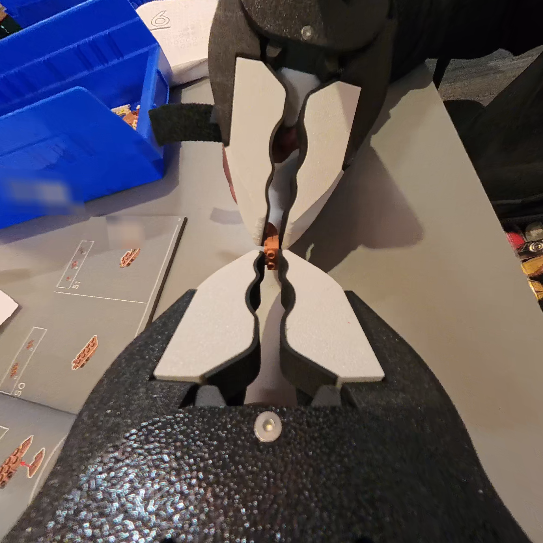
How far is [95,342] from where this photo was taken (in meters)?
0.195

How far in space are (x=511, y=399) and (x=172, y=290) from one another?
242mm

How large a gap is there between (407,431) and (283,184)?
0.707 feet

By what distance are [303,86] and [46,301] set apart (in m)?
0.296

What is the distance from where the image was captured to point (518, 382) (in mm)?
129

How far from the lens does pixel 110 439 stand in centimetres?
5.0

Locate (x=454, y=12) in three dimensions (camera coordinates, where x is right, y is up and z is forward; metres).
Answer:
(0.166, 0.236, 0.207)

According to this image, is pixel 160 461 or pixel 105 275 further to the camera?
pixel 105 275

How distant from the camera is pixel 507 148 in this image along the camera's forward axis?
203 mm

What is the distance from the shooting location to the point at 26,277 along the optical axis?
25.2cm

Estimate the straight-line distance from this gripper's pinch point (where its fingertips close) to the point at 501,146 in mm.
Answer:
246

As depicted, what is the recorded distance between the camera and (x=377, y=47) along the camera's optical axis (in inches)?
4.51

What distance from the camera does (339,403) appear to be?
0.057 meters

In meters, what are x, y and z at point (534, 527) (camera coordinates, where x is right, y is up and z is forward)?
(0.123, -0.120, 0.107)

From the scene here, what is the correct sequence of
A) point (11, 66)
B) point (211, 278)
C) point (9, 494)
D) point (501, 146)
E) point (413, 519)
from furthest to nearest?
point (11, 66), point (501, 146), point (9, 494), point (211, 278), point (413, 519)

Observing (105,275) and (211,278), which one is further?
(105,275)

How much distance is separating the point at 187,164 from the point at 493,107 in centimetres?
33.5

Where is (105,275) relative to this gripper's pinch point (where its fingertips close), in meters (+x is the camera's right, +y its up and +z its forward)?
(-0.162, -0.015, 0.082)

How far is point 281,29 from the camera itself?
0.107 m

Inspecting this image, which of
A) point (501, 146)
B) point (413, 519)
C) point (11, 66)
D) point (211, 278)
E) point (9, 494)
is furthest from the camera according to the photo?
point (11, 66)

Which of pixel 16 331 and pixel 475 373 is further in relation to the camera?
pixel 16 331

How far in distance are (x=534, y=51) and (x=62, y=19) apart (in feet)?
7.137

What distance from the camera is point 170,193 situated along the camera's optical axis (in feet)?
0.845

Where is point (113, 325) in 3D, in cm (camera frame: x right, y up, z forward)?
(-13.8, -4.7, 19.9)

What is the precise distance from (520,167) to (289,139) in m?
0.183

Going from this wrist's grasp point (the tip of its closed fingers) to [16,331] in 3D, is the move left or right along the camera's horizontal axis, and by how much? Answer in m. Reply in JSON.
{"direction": "left", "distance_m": 0.247}

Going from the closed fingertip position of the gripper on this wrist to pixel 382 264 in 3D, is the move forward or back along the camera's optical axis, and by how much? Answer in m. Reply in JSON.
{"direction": "forward", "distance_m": 0.030}
